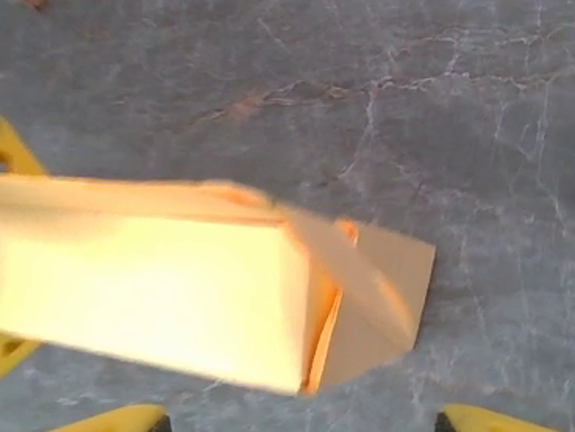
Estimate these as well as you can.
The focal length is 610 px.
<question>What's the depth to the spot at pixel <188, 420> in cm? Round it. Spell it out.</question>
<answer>twenty-six centimetres</answer>
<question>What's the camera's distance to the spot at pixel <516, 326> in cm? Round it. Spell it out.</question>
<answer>twenty-two centimetres</answer>
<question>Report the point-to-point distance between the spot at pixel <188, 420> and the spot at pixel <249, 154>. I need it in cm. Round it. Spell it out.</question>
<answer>twelve centimetres</answer>
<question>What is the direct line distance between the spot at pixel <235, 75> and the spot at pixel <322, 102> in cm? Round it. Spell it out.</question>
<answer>five centimetres</answer>
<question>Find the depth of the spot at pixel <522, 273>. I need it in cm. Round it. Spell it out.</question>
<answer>twenty-two centimetres</answer>
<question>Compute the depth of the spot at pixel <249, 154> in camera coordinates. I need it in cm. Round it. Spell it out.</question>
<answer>twenty-eight centimetres</answer>
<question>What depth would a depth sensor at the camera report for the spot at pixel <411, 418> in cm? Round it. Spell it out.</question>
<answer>twenty-three centimetres</answer>
